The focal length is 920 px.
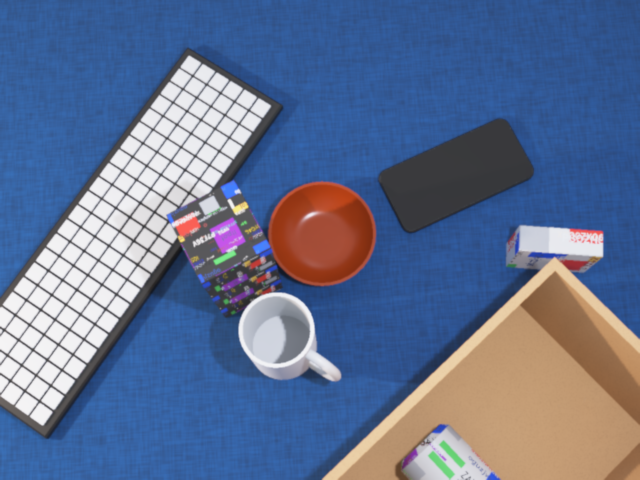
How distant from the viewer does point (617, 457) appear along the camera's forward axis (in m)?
0.94

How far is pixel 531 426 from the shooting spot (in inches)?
37.17

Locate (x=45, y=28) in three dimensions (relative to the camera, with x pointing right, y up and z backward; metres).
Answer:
(-0.318, 0.245, -1.068)

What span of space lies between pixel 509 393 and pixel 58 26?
653 mm

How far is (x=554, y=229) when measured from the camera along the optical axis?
3.017ft

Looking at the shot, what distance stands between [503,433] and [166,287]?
0.38 meters

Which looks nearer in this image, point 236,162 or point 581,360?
point 581,360

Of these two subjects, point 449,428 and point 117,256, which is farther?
point 117,256

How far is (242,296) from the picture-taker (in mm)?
927

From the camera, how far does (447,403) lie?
3.121ft

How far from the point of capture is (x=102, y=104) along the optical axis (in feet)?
3.42

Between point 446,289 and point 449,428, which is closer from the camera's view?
point 449,428

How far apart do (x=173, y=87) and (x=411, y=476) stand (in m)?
0.49

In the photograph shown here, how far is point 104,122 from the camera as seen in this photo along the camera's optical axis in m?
1.04

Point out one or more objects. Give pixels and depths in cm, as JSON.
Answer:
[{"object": "bowl", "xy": [322, 233], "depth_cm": 99.7}, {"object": "keyboard", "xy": [121, 236], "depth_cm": 98.7}]

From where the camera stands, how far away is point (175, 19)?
3.504ft

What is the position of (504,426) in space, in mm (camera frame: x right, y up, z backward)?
(189, -191, -945)

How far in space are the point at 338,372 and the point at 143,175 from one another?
312mm
